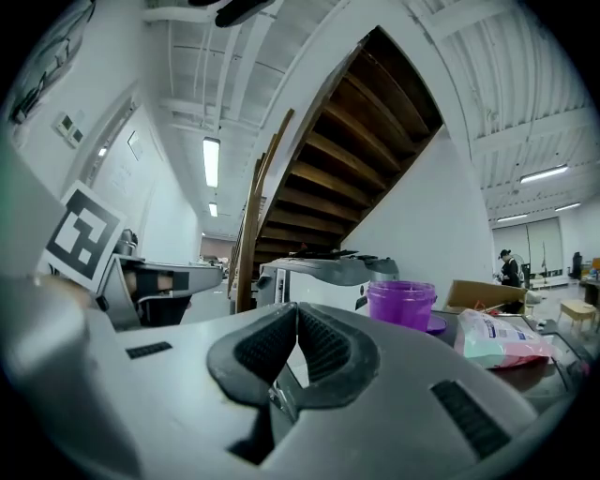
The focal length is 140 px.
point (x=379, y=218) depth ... 1.6 m
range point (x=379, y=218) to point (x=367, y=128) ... 1.0 m
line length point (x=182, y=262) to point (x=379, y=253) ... 4.0 m
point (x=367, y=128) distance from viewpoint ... 1.0 m
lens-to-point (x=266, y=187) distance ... 1.8 m
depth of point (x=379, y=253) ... 1.6 m
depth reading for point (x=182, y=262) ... 2.8 m
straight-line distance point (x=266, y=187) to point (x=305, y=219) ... 0.7 m
